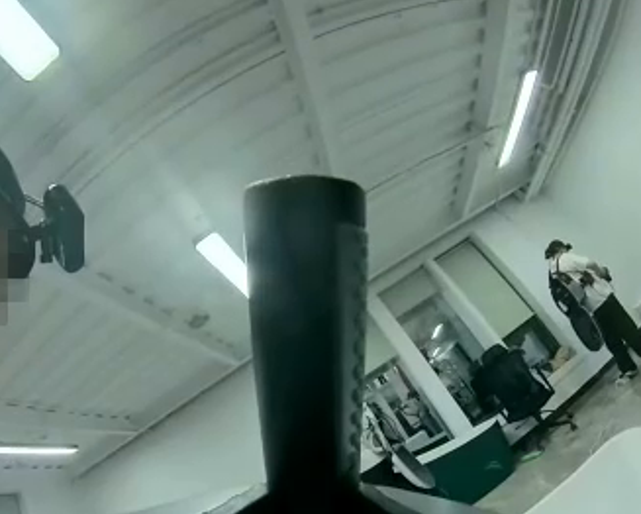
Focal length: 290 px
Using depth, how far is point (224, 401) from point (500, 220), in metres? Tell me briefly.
Measured point to point, point (224, 401) and point (500, 220) are 4.29 meters apart.

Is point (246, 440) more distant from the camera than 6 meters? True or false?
false

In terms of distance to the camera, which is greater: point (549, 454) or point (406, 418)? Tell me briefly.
Comparing point (406, 418) and point (549, 454), the more distant object is point (406, 418).

